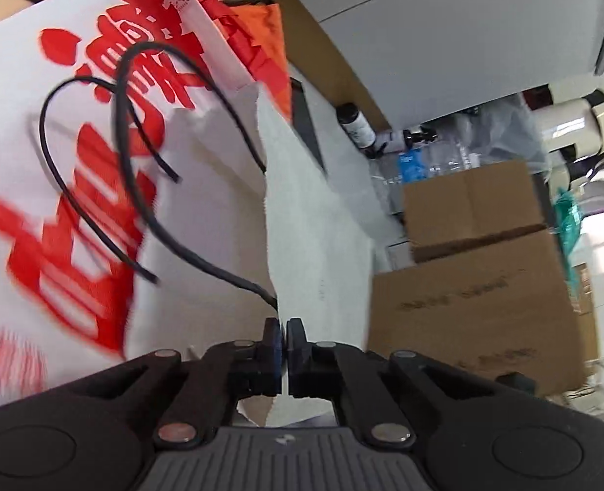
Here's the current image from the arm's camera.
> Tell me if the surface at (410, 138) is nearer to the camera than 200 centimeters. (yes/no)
Yes.
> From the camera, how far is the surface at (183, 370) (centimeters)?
8.6 centimeters.
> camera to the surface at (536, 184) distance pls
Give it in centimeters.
87.5 centimeters.
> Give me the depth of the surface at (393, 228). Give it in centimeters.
99.2 centimeters.
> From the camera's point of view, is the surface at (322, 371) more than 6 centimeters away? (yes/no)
Yes.
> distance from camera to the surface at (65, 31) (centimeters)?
17.5 centimeters.
